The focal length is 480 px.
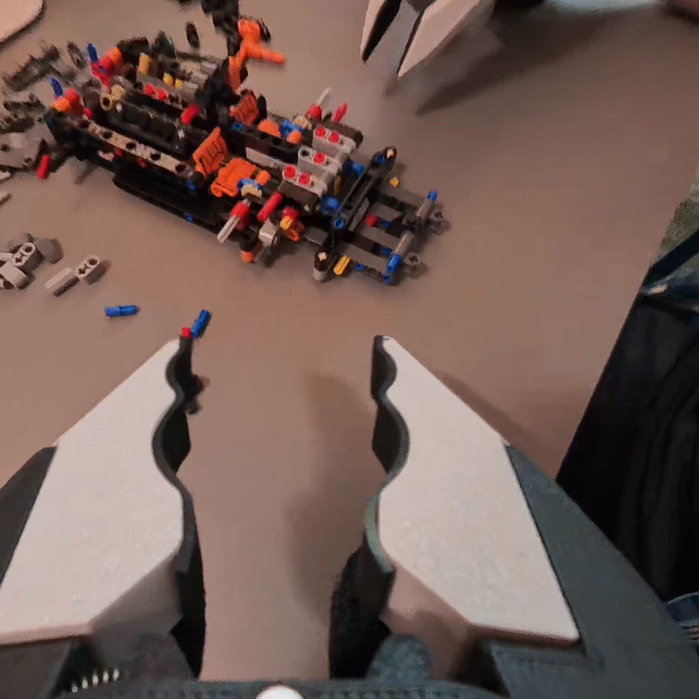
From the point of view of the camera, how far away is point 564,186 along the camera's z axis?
305 mm

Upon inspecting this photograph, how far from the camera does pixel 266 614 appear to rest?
189mm

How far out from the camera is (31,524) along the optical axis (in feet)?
0.218

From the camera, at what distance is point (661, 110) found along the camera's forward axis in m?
0.337

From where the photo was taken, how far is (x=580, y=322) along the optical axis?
267 millimetres

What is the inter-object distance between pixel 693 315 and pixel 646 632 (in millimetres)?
408

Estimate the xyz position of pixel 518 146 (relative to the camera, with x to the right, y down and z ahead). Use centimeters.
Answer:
(9.6, -11.9, 31.4)

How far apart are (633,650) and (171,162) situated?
26.6 cm

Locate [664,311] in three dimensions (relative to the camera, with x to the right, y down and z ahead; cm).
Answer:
(23.2, -2.5, 40.3)

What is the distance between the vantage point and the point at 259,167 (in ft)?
0.889

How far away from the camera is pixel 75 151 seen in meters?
0.265

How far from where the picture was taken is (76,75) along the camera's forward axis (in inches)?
11.99

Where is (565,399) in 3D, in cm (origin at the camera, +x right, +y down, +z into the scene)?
(10.2, 2.6, 24.8)

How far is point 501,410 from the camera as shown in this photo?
24.2 centimetres
